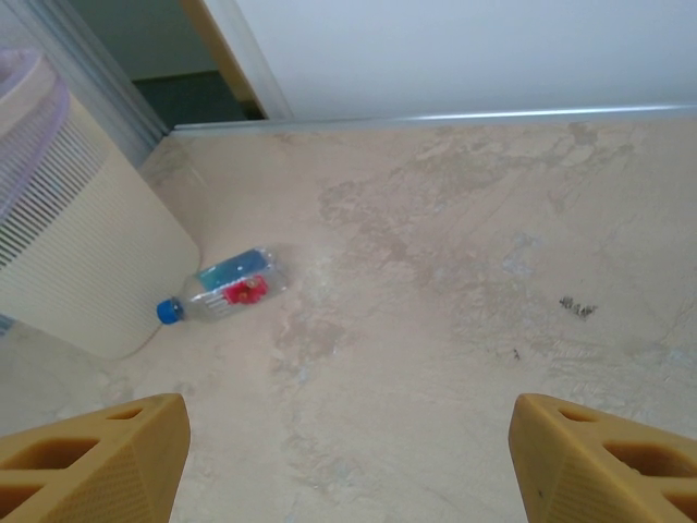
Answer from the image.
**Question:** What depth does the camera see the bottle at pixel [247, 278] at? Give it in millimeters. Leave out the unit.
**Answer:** 507

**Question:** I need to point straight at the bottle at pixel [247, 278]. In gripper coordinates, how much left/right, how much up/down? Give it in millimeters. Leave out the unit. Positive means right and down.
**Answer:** [-121, 176]

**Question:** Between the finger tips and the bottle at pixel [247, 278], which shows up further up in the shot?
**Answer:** the bottle at pixel [247, 278]

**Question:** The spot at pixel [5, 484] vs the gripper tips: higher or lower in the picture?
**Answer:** lower

